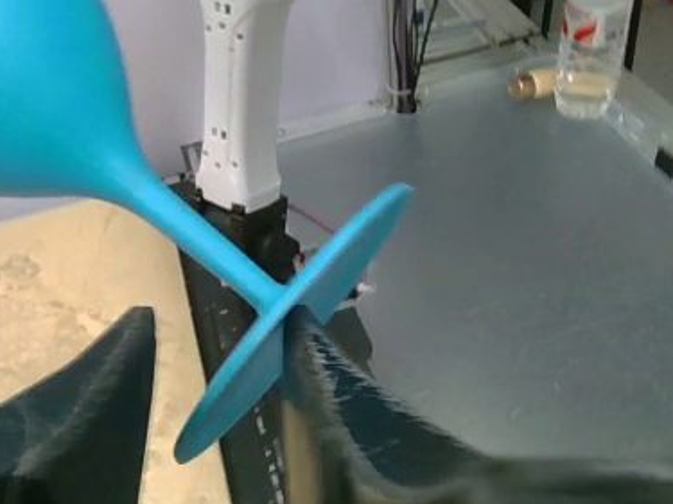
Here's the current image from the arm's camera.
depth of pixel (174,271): 778 millimeters
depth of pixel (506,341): 671 millimeters
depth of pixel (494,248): 757 millimeters
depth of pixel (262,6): 500 millimeters
